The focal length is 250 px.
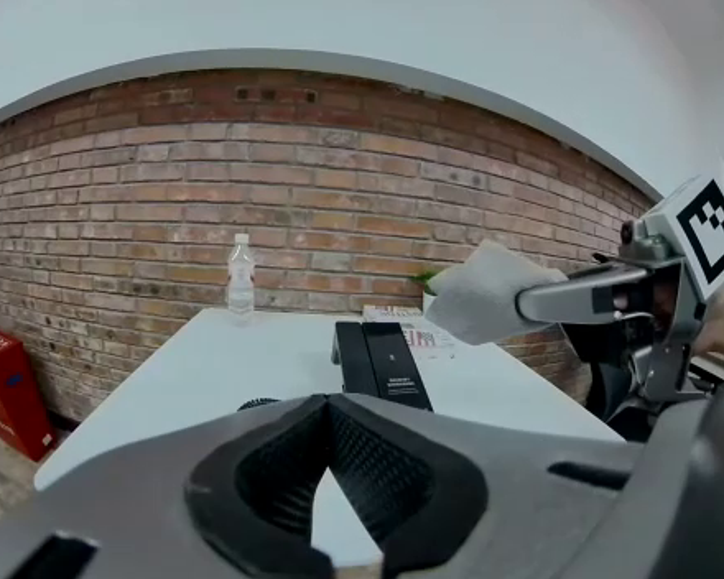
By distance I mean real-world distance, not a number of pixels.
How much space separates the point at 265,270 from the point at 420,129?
622 mm

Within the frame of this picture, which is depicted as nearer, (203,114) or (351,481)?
(351,481)

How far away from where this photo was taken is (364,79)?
591mm

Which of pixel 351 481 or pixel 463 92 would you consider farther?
pixel 463 92

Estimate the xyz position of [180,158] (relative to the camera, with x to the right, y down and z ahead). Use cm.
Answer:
(-50.4, -37.2, 53.2)

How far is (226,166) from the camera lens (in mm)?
571

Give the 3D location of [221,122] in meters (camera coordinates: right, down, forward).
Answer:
(-0.378, -0.468, 0.535)

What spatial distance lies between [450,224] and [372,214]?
0.251 metres

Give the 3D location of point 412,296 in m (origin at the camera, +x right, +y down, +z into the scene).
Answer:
(0.157, 0.024, 0.783)

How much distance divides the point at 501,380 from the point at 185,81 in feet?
3.660

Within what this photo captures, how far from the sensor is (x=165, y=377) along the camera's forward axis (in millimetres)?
326

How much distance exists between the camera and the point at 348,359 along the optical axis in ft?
1.218

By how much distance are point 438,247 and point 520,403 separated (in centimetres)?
49.4

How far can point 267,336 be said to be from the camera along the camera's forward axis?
548 mm

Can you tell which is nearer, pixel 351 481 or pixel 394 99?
pixel 351 481

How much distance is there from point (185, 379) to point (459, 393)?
1.553 feet

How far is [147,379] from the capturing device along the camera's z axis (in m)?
0.307

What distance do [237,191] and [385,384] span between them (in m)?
0.603

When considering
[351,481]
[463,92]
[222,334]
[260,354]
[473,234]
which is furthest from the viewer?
[473,234]

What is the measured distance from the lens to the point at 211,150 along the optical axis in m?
0.549

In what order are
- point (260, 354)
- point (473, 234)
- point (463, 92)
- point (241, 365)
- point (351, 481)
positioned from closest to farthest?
point (351, 481), point (241, 365), point (260, 354), point (463, 92), point (473, 234)

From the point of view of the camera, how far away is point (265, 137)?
1.891 feet

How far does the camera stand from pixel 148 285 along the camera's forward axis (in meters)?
0.593
